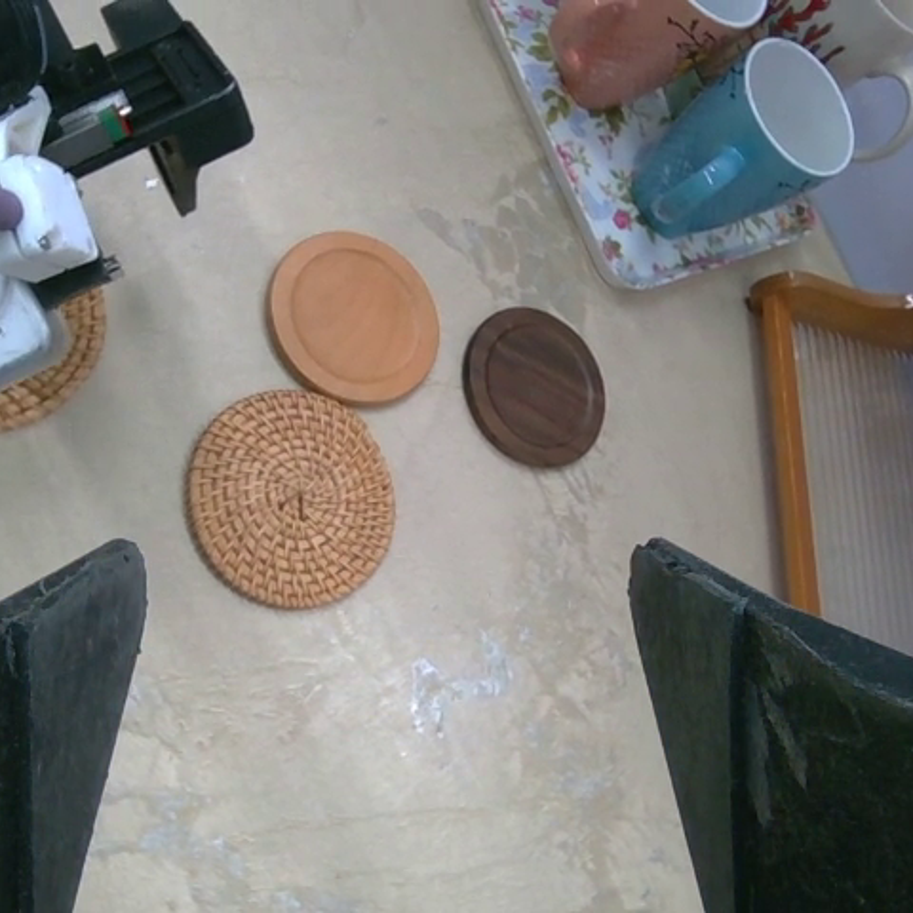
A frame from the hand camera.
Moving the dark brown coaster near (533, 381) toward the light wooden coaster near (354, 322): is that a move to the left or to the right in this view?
left

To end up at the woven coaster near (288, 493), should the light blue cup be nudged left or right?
left

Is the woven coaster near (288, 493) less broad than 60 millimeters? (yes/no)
no

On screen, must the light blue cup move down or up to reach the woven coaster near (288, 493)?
down

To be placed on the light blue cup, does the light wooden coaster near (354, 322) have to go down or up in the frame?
up

